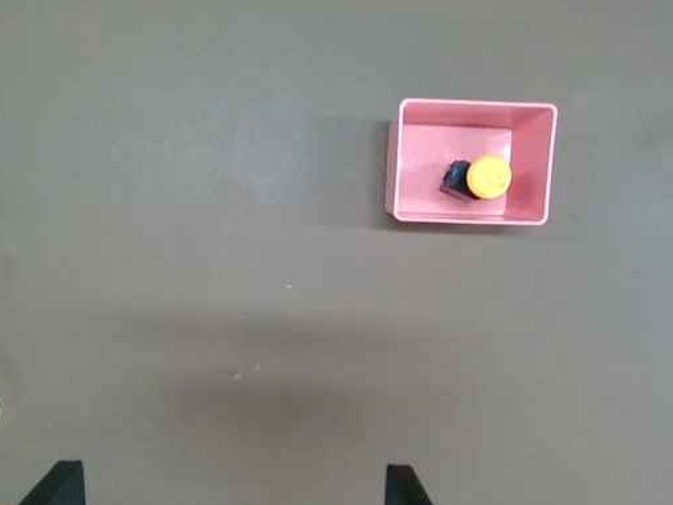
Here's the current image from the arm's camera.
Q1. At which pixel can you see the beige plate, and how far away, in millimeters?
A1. This image doesn't seem to have a beige plate in it.

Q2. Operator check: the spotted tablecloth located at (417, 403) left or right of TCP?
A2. I can't see the spotted tablecloth here.

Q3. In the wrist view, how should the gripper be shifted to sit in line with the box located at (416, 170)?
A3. Right 163 mm and up 142 mm

